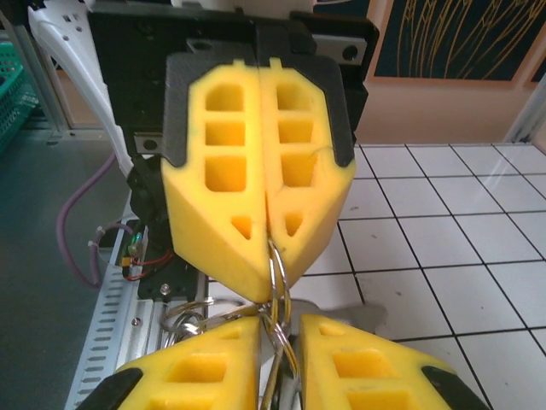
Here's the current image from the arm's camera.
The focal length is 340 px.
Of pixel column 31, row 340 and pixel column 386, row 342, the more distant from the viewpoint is pixel column 31, row 340.
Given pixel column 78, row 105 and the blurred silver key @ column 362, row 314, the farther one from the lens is pixel column 78, row 105.
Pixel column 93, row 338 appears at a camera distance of 37.8 cm.
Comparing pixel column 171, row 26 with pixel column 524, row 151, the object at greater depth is pixel column 524, row 151.
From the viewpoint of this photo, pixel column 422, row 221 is 54.6 cm away.
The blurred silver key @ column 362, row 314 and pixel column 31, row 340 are 38.5 cm apart.
